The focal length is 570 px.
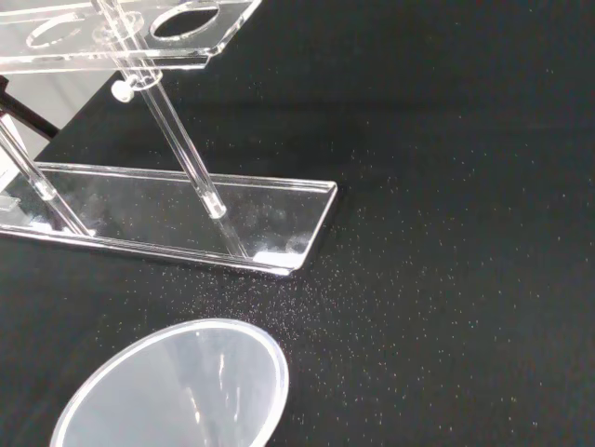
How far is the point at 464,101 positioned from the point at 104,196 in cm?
36.2

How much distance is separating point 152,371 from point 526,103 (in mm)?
369

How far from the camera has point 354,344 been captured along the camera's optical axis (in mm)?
380

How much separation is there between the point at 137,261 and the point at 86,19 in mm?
207

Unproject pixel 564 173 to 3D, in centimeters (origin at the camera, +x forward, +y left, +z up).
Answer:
(42.4, -19.6, 3.8)

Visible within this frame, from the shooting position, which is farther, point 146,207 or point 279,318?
point 146,207

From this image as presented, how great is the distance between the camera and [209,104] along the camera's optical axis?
64.3 centimetres

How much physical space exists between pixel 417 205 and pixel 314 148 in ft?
0.43

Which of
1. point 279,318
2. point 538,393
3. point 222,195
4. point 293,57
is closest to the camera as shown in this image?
point 538,393

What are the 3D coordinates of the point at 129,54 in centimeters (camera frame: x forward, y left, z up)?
(34.6, 10.3, 10.3)

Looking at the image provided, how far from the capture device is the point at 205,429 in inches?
13.98

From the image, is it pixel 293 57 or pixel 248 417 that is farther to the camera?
pixel 293 57

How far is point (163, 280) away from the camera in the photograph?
18.71 inches

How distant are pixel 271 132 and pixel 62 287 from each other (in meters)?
0.24

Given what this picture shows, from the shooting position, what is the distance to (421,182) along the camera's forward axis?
0.46 metres

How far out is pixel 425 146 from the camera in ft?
1.61

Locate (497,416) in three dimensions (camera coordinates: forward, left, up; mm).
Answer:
(320, -110, -108)

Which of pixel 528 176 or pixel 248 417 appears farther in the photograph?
pixel 528 176

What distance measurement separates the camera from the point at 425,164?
475 millimetres

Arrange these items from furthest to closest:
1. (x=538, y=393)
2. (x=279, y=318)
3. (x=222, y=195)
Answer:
(x=222, y=195)
(x=279, y=318)
(x=538, y=393)

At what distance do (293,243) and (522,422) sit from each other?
213 millimetres

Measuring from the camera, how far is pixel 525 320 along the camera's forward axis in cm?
35.5

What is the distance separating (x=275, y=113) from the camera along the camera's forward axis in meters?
0.59
